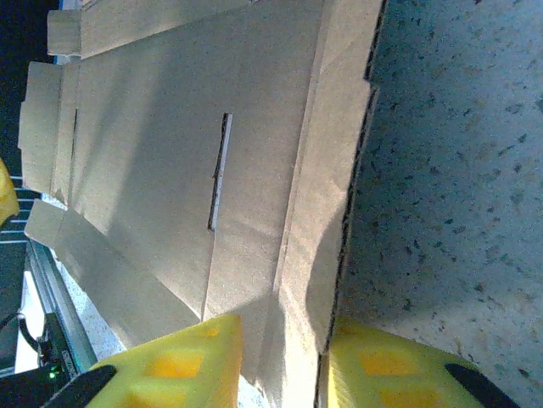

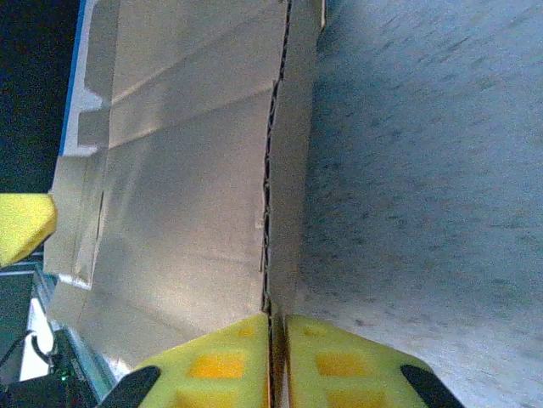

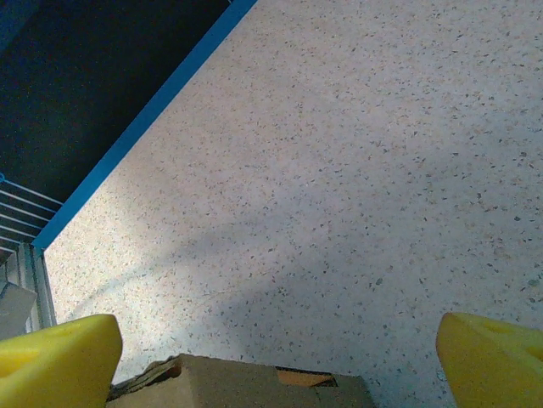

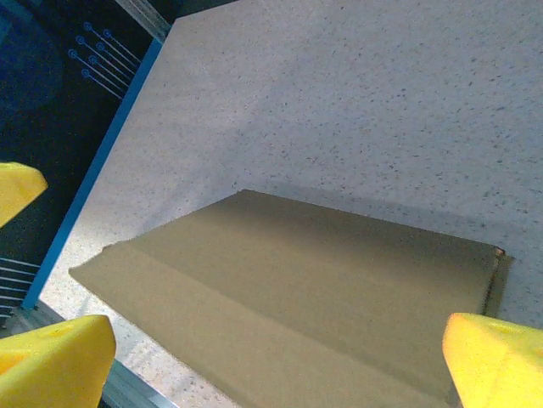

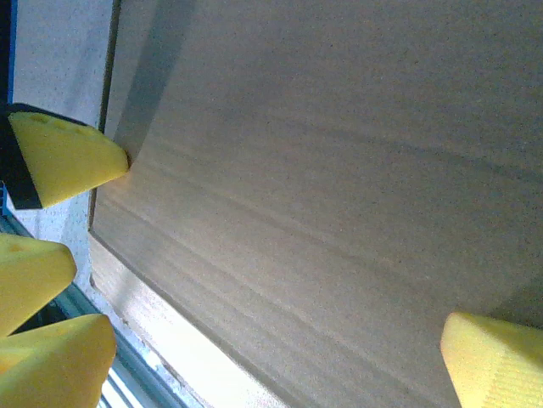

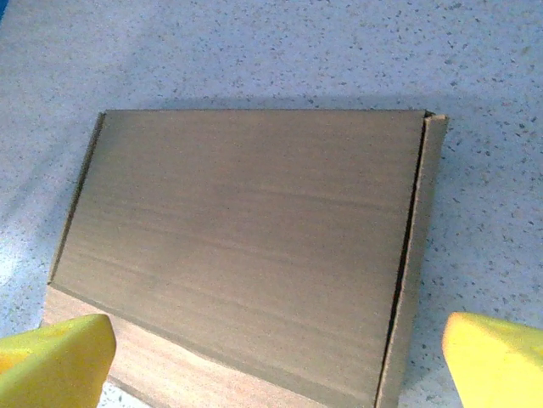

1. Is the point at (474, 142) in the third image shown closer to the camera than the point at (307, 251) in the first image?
No.
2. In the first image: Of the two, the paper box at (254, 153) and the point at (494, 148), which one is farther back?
The paper box at (254, 153).
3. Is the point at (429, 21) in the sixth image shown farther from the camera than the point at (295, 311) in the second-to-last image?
Yes.
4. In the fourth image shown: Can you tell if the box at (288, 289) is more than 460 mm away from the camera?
No.
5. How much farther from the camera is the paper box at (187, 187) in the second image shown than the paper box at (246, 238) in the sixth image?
51 mm.
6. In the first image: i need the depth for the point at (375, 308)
104 mm.
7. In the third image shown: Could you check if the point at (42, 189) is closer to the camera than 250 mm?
No.
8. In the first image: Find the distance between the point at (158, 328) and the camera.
198 mm.
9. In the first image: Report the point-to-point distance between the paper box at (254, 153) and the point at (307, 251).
59 mm.
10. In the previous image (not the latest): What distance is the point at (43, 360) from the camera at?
67 mm.
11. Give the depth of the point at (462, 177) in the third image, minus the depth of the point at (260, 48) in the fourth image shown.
-359 mm.
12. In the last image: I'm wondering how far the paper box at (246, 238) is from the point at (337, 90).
142 mm.
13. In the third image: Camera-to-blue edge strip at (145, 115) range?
517 mm.
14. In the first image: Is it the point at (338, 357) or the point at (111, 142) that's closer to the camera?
The point at (338, 357).
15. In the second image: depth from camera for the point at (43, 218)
243 mm.
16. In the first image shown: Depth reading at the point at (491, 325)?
81 mm.
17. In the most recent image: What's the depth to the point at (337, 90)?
262 mm.
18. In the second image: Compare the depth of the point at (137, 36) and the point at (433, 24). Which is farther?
The point at (137, 36).
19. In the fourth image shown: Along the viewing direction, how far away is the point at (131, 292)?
232 mm.
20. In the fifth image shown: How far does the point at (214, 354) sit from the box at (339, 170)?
131 mm.
